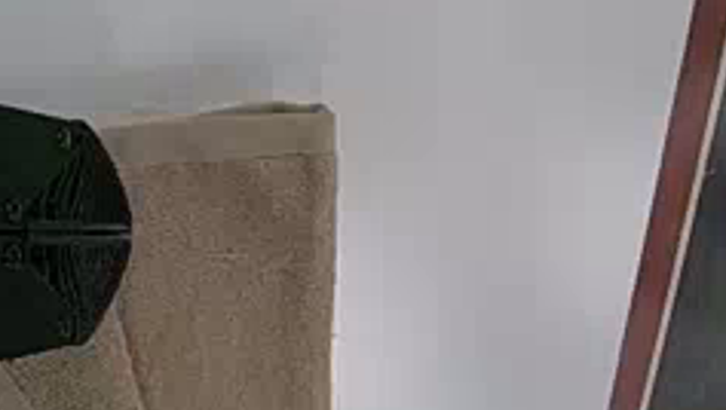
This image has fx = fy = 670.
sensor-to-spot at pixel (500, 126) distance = 38.0 centimetres
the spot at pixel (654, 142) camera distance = 52.5 centimetres
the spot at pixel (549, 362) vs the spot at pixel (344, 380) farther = The spot at pixel (549, 362)
